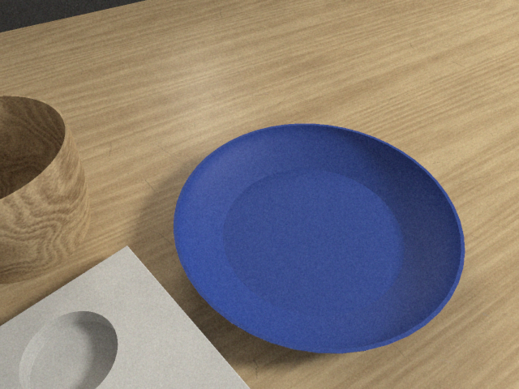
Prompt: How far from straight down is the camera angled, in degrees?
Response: Approximately 42°

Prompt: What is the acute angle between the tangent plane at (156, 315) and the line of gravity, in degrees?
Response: Approximately 90°

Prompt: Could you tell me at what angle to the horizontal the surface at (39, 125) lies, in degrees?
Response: Approximately 87°

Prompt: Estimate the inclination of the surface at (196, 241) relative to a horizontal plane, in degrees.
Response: Approximately 34°

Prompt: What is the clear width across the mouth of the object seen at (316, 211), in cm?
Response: Approximately 17 cm

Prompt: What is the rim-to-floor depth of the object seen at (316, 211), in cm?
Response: Approximately 2 cm

